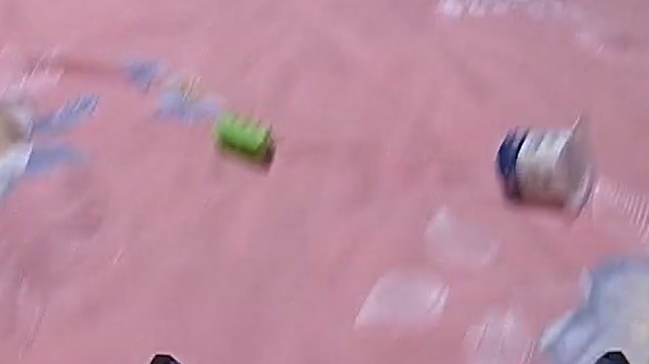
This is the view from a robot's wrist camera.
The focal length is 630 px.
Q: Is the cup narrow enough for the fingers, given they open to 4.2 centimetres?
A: No.
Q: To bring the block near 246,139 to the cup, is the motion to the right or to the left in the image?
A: Right.
